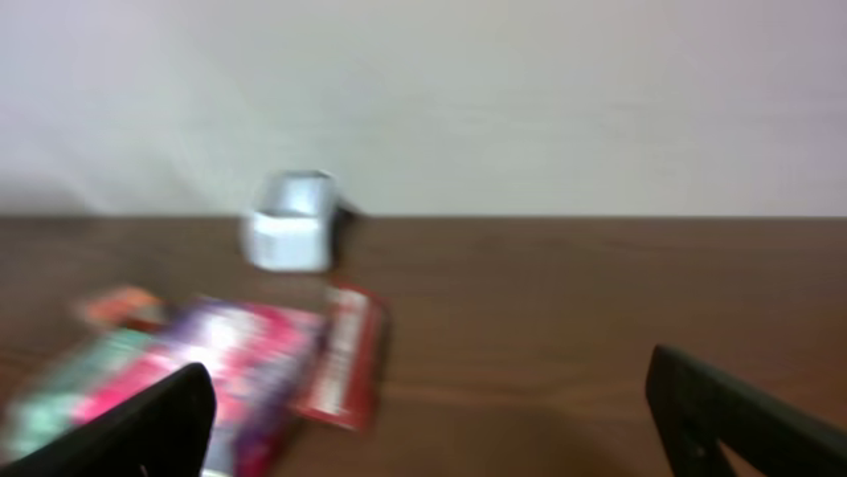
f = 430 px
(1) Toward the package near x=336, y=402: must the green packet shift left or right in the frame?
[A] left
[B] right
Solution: [B] right
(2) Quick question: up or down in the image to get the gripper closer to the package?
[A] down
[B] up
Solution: [A] down
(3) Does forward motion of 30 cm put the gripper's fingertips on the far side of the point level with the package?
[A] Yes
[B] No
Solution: [A] Yes
